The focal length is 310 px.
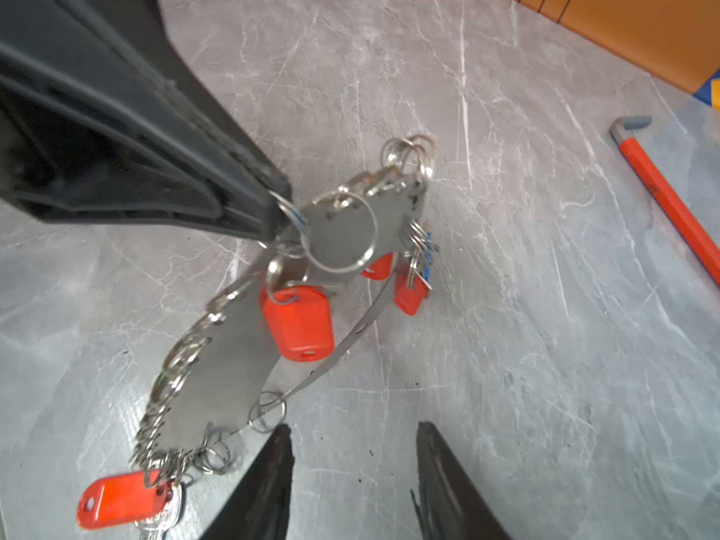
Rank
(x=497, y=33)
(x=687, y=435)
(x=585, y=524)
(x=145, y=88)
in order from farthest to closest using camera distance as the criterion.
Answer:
1. (x=497, y=33)
2. (x=687, y=435)
3. (x=585, y=524)
4. (x=145, y=88)

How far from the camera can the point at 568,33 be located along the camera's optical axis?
425mm

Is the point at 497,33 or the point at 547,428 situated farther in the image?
the point at 497,33

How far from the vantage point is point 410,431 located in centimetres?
20.1

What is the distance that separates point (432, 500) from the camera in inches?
3.20

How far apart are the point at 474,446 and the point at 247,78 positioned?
1.289ft

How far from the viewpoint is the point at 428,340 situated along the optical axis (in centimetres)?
22.7

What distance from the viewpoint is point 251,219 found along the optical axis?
7.4cm

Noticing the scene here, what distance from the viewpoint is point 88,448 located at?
0.613 feet

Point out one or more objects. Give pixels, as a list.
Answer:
- keyring (299, 325)

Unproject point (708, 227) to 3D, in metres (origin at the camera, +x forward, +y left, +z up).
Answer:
(0.287, -0.313, 0.037)

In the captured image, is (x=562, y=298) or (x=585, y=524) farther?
(x=562, y=298)

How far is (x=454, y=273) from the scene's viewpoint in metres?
0.252

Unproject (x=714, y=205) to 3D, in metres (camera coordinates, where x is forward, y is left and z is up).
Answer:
(0.299, -0.333, 0.057)

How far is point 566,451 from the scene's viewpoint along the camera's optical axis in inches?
7.92

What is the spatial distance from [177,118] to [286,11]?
0.468m

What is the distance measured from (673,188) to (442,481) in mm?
388

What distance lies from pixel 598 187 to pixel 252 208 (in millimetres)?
348
